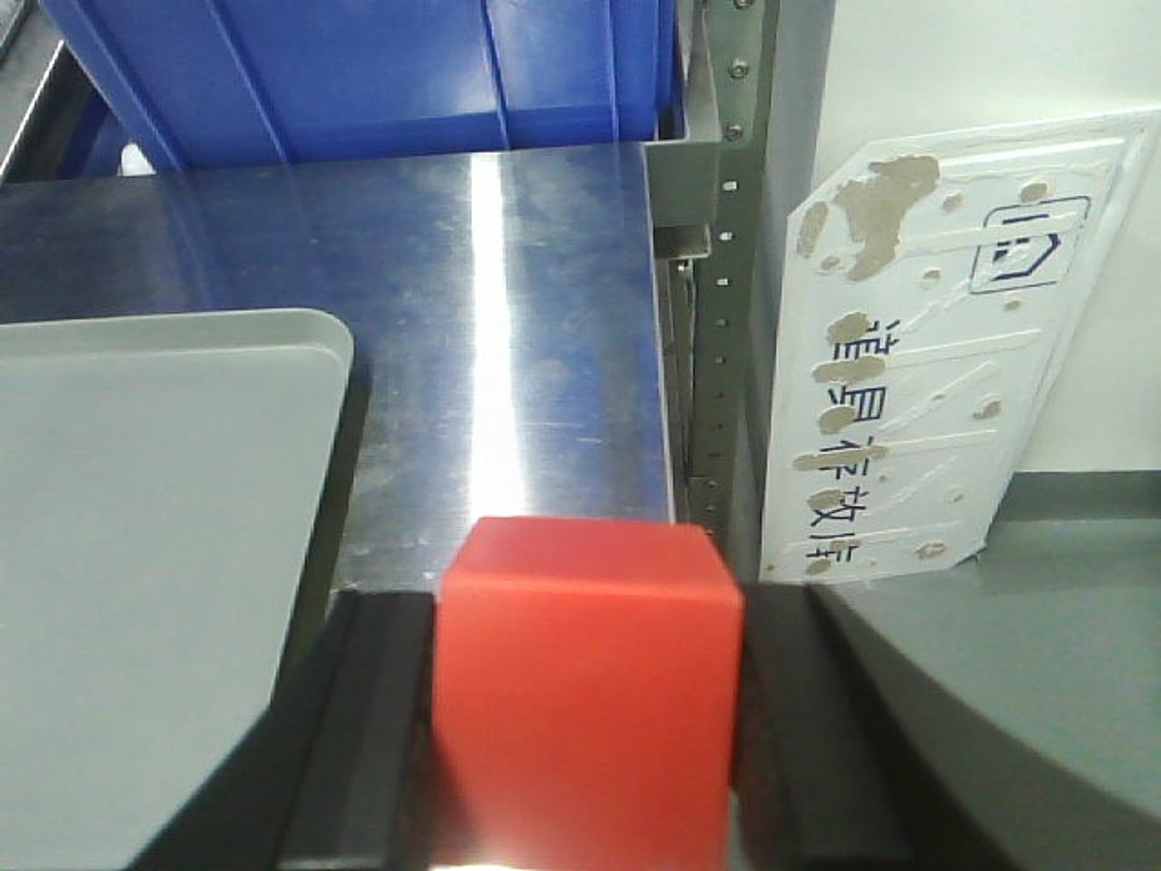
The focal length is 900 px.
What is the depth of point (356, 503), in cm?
36.3
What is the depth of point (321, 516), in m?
0.358
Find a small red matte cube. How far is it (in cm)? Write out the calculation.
Position in the image: (585, 663)
Edges: (432, 690), (736, 699)
Span in the image = √((736 - 432)² + (699 - 690)²) = 304 px
True span ≈ 3.2 cm
Distance from the camera = focal length · true span / span in the image = 900 · 3.2 / 304 = 9.5 cm
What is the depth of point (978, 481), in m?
1.109
